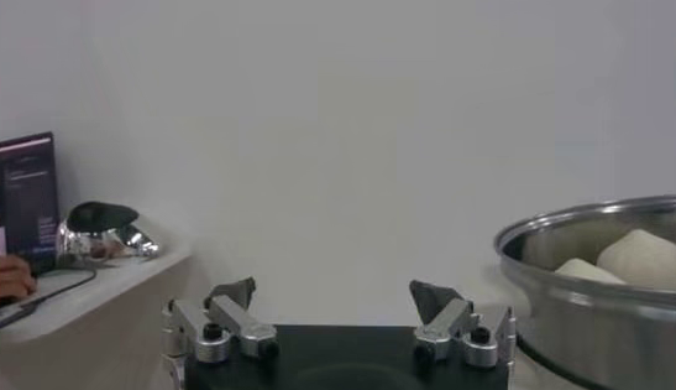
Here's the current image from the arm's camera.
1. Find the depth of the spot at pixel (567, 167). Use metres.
0.654 m
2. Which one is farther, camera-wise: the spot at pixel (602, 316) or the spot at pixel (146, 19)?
The spot at pixel (146, 19)
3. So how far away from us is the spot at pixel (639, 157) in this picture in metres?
0.637 m
